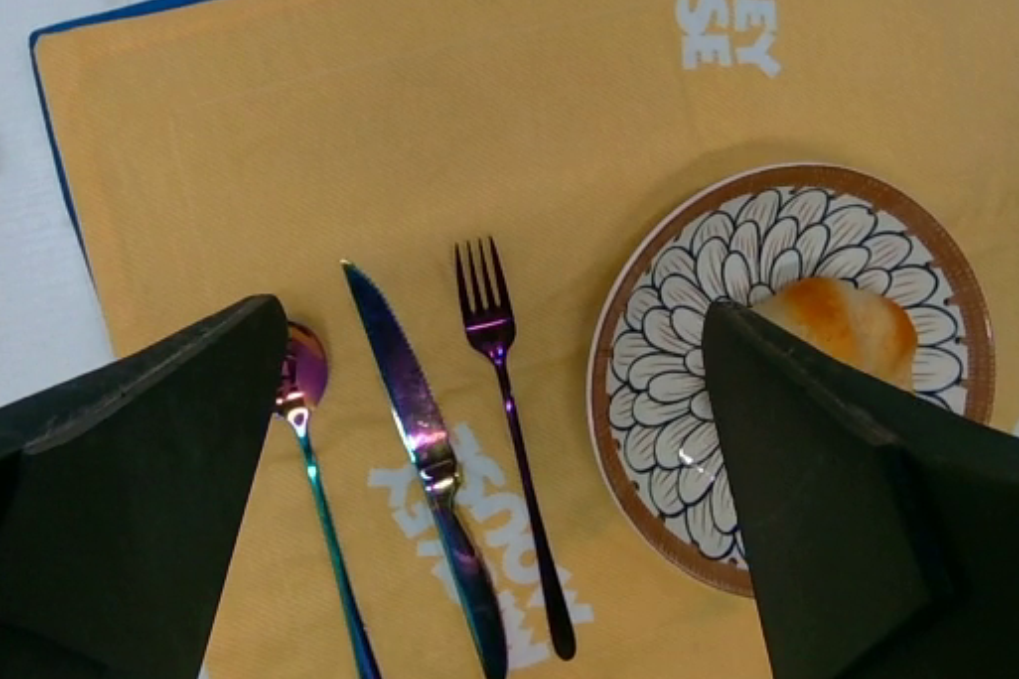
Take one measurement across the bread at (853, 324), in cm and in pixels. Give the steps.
Actual size ~ 7.0 cm
Edges: (785, 290), (913, 354)
Size in the image = sqrt((913 - 785)**2 + (354 - 290)**2) = 143 px
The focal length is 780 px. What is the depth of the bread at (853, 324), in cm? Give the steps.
Depth = focal length * actual size / size in the image = 780 * 7.0 / 143 = 38.2 cm
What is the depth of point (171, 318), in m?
0.34
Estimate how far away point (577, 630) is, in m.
0.38
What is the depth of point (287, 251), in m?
0.35
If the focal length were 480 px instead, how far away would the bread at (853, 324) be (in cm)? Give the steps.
Depth = focal length * actual size / size in the image = 480 * 7.0 / 143 = 23.5 cm
